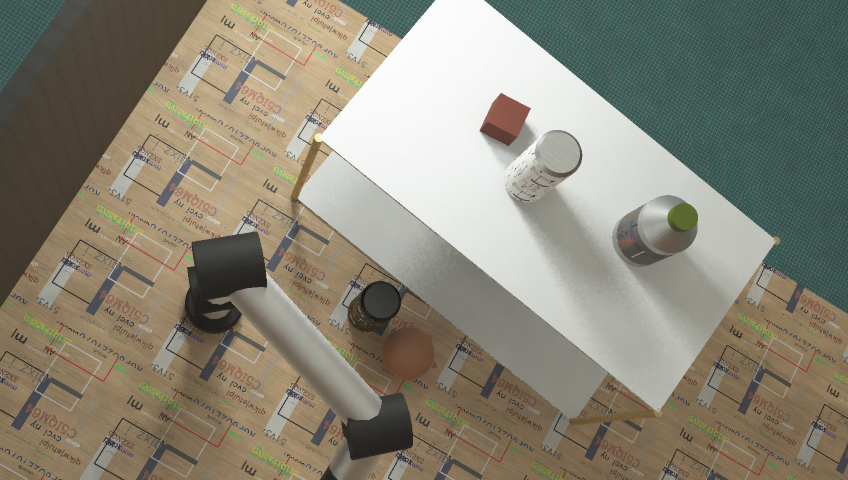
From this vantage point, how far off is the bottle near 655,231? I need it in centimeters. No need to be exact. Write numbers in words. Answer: one hundred thirty centimetres
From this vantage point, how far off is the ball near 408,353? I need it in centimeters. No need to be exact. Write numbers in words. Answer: one hundred fifty-seven centimetres
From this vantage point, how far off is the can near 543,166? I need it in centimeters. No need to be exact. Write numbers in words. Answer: one hundred twenty-six centimetres
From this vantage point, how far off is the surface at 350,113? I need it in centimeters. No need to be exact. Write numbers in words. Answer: one hundred thirty-six centimetres
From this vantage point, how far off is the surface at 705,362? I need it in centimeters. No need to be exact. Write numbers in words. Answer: one hundred seventy-three centimetres
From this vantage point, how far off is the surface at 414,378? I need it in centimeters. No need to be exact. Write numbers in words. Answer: one hundred sixty centimetres
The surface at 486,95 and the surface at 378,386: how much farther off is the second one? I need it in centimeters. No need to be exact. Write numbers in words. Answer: twenty-three centimetres
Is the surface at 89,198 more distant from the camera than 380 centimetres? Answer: no
